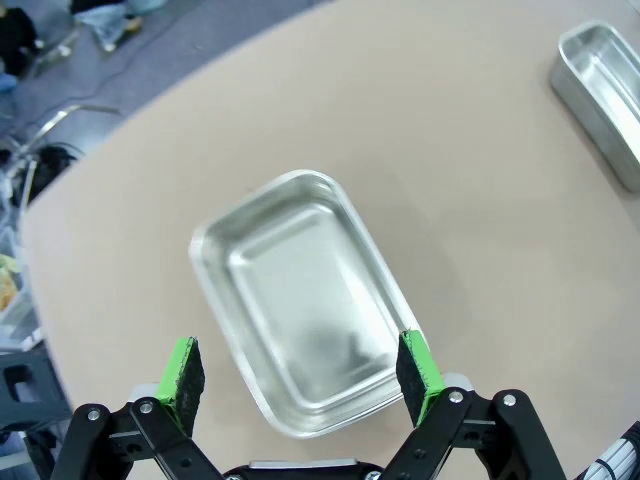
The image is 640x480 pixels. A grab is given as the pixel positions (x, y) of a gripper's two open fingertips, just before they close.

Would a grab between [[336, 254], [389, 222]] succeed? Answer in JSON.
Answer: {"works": true}

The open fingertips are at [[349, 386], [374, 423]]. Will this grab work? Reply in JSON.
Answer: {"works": true}

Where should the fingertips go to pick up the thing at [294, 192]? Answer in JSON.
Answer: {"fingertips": [[221, 337], [256, 319]]}

